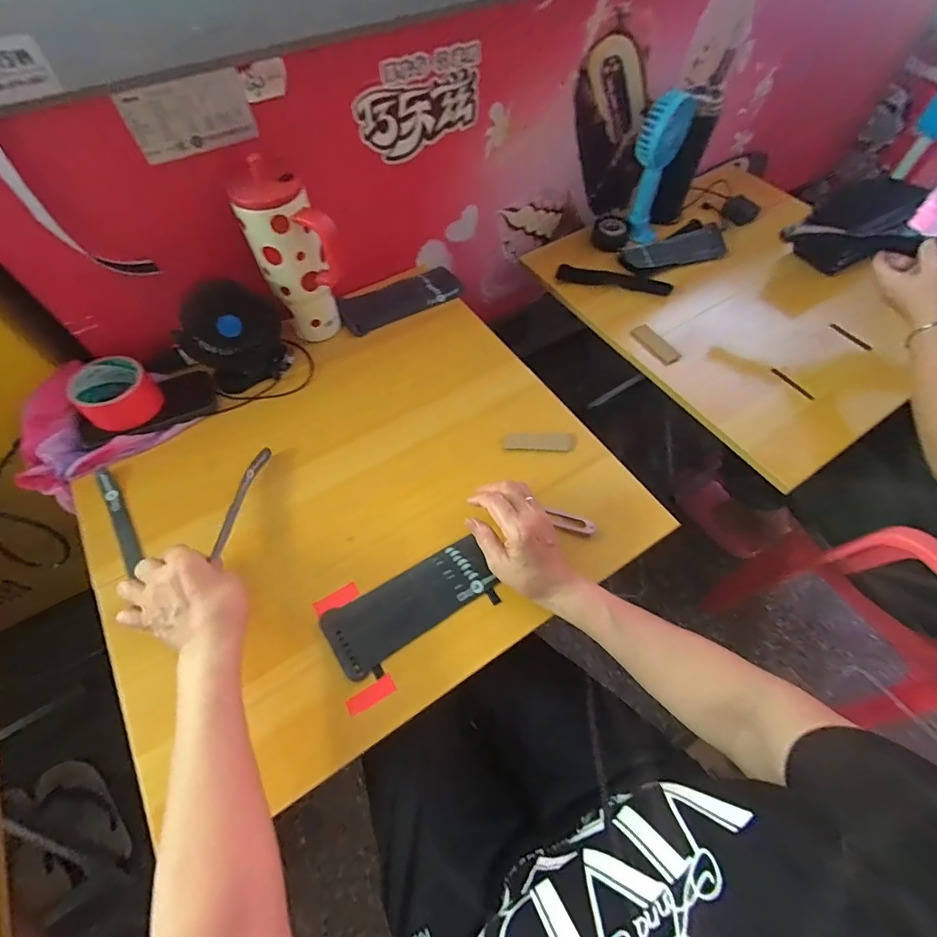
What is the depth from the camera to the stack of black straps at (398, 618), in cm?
47.9
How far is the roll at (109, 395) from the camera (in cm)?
58.9
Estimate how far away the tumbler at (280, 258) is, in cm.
59.9
